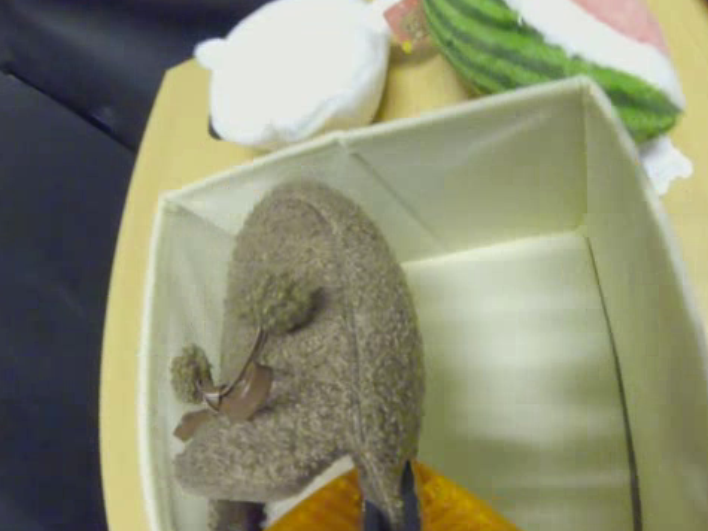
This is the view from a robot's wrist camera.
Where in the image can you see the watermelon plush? x=538, y=9
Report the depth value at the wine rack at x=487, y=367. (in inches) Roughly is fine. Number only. No wine rack in this image.
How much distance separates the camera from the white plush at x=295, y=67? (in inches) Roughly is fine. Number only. 12
